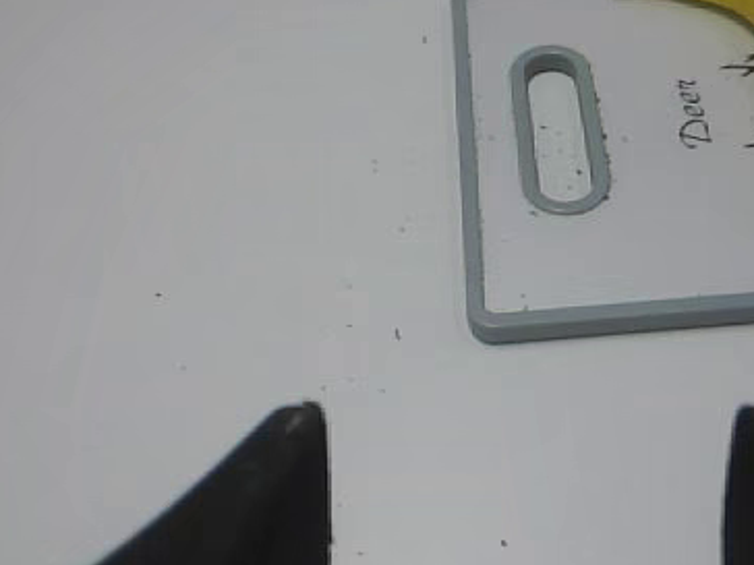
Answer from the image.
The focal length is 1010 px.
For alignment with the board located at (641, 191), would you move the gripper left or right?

right

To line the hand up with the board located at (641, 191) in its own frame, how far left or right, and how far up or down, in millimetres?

right: 55 millimeters, down: 74 millimeters

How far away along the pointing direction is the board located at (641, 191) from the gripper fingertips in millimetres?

approx. 320 millimeters

